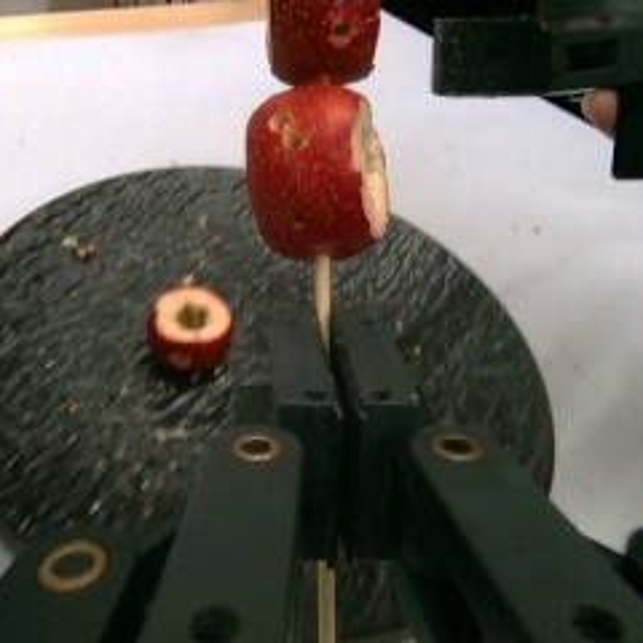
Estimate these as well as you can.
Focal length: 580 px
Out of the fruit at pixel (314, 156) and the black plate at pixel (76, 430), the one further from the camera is the black plate.
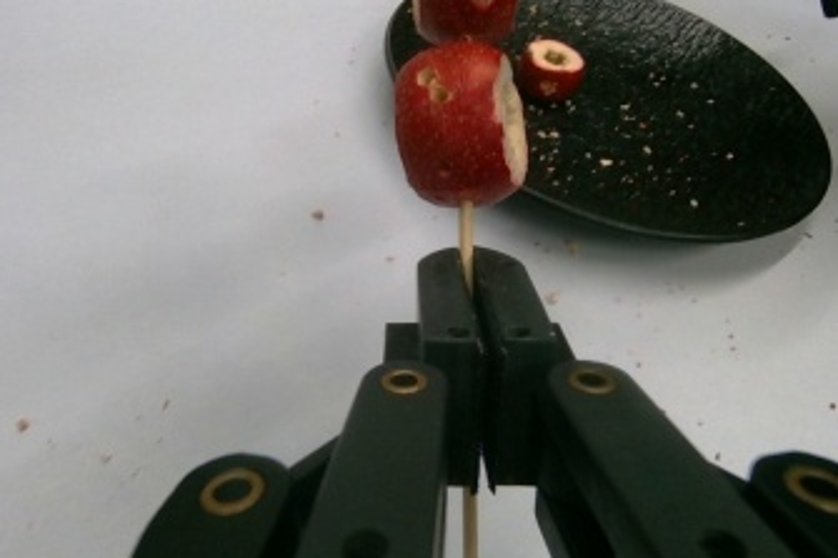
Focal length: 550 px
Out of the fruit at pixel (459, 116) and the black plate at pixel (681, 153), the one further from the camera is the black plate.
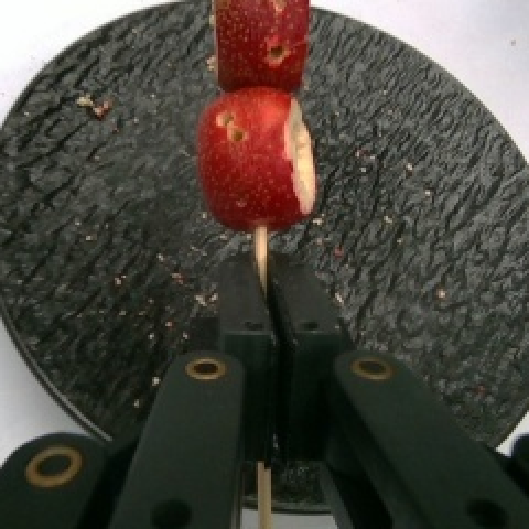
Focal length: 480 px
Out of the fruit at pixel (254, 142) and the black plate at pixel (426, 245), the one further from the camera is the black plate.
